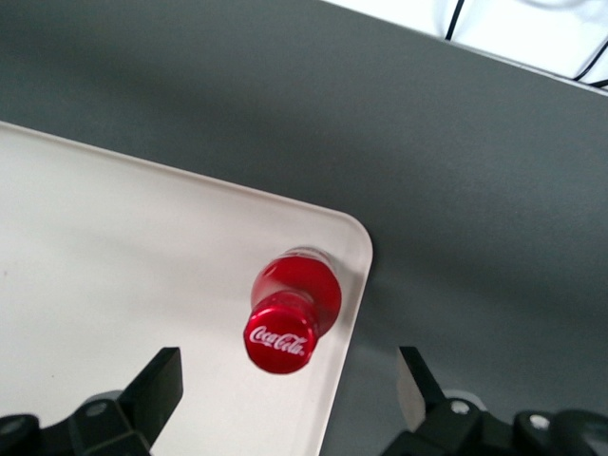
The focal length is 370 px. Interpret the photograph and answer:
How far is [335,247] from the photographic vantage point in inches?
12.57

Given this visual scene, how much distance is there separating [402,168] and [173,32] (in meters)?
0.235

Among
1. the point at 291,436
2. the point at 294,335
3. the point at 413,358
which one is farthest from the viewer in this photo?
the point at 291,436

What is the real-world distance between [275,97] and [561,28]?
0.261 meters

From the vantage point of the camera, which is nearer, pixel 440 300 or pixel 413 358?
pixel 413 358

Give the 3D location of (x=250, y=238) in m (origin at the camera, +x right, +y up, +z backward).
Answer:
(-0.050, -0.009, -0.319)

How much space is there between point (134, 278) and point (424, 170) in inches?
10.66

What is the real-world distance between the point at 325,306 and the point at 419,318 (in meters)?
0.133

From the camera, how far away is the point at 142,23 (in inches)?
12.63

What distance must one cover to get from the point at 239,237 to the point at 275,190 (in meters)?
0.052

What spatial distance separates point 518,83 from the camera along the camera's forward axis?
32.0cm

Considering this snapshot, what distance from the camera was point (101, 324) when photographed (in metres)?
0.319

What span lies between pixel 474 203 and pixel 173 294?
0.904ft

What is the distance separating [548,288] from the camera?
32.0cm

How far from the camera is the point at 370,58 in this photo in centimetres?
32.0

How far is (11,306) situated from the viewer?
31.9 centimetres

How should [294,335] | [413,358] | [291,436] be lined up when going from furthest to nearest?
[291,436] → [294,335] → [413,358]

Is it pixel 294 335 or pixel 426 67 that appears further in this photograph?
pixel 426 67

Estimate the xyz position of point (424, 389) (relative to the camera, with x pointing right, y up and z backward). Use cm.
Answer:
(3.4, -4.7, -10.6)

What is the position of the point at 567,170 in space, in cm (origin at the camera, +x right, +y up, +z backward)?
(22.9, 5.1, -32.0)

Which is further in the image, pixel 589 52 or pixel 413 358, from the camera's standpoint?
pixel 589 52

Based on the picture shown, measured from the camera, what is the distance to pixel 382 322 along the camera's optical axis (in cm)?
32.0

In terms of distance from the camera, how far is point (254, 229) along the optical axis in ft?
1.048
